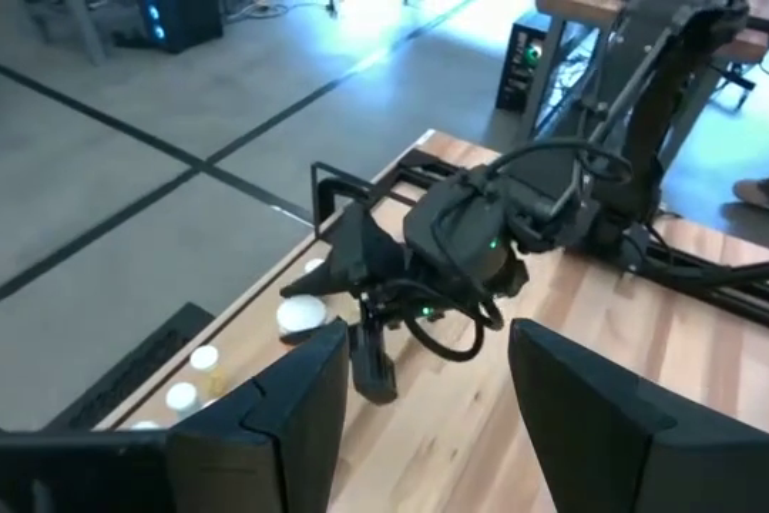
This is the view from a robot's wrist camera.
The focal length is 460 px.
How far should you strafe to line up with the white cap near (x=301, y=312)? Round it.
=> Something like 9 centimetres to the left.
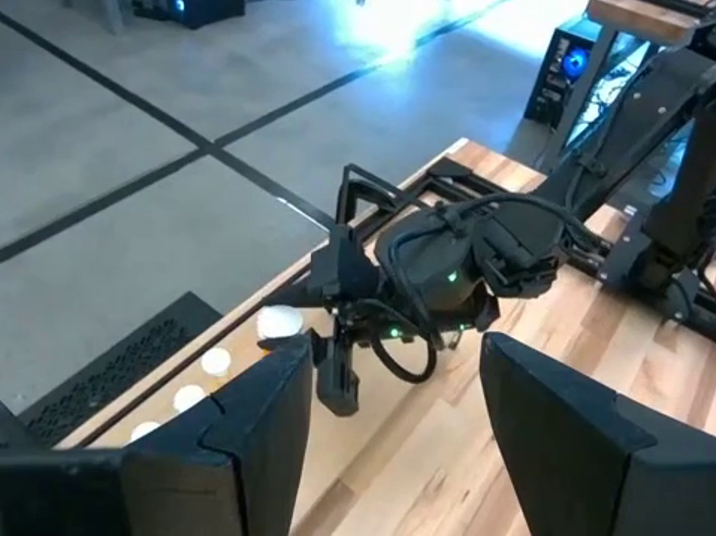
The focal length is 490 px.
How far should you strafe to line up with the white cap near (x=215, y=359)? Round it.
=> Something like 14 centimetres to the left.
